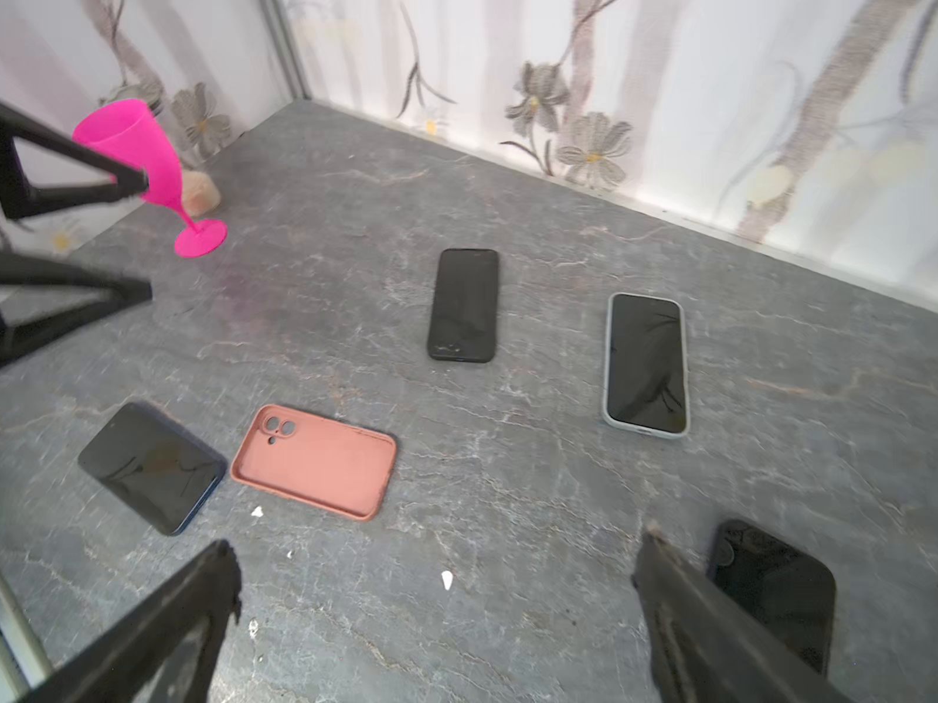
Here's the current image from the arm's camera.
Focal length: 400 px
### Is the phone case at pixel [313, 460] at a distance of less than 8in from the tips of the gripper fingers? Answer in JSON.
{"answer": false}

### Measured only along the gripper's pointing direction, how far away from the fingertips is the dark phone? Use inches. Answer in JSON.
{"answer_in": 9.2}

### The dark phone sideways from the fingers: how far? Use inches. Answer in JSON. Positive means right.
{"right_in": -10.7}

